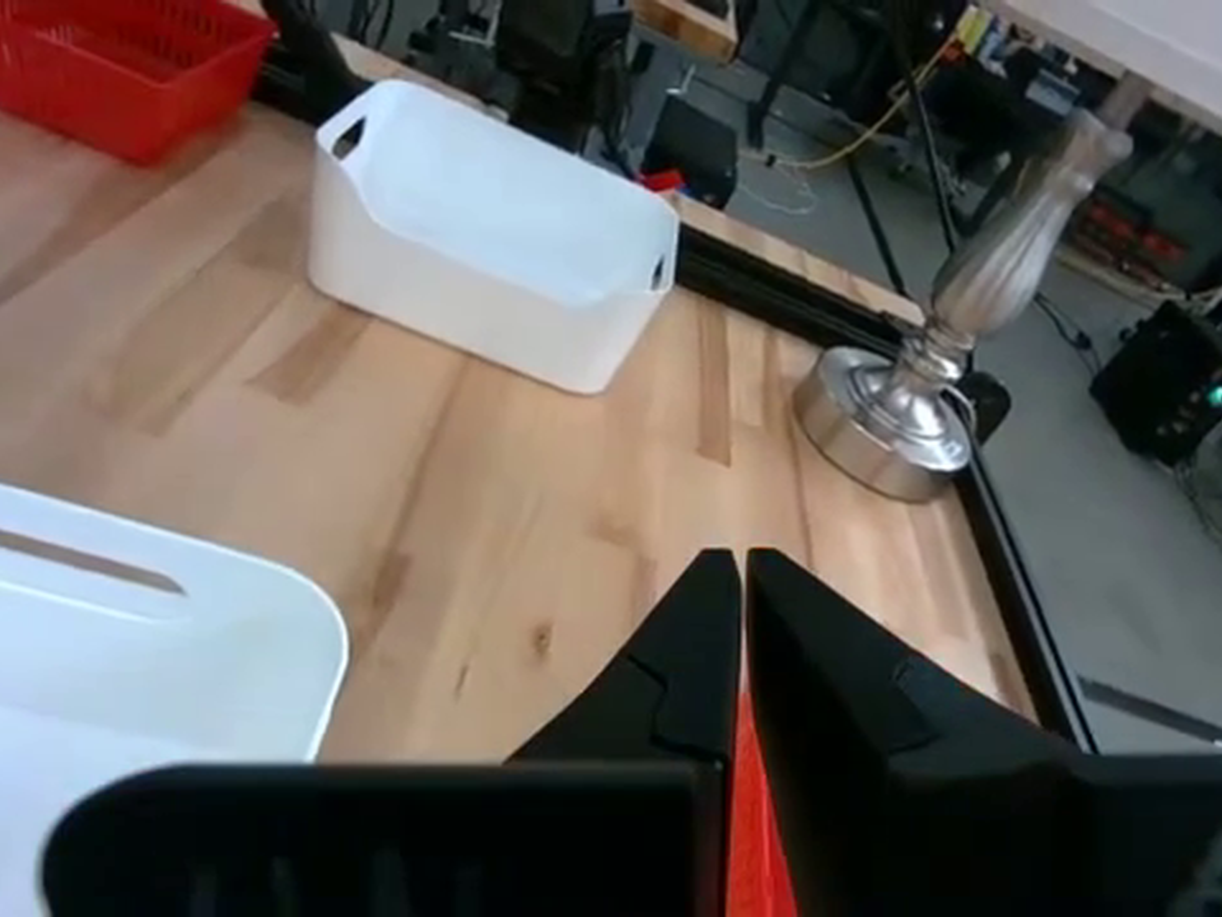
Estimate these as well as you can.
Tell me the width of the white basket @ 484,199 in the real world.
18.3 cm
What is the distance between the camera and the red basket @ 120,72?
42.5 cm
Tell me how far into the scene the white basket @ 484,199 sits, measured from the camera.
53.2 cm
